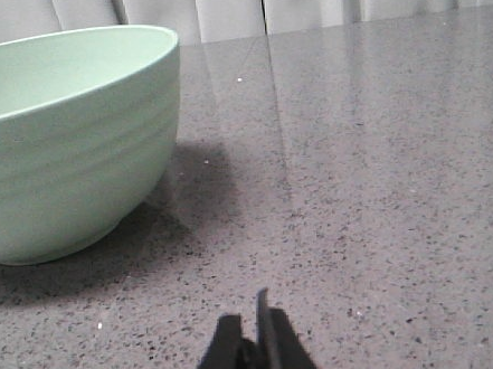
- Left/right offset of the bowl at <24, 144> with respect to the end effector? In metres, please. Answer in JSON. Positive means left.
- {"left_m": 0.093}
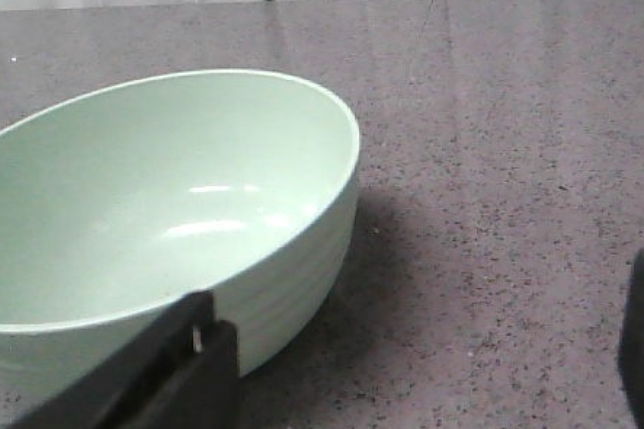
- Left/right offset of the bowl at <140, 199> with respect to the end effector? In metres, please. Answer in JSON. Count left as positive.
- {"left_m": 0.159}
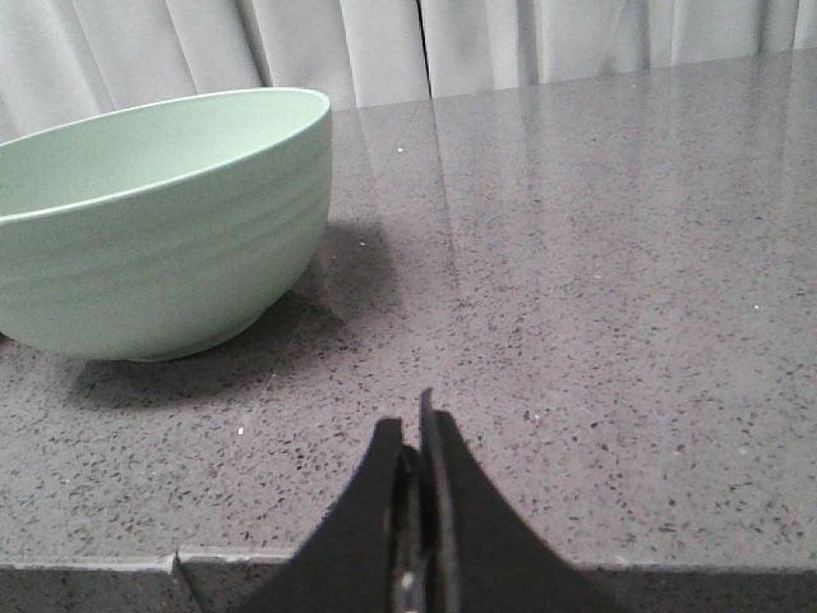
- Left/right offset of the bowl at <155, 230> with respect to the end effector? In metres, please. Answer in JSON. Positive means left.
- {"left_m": 0.093}
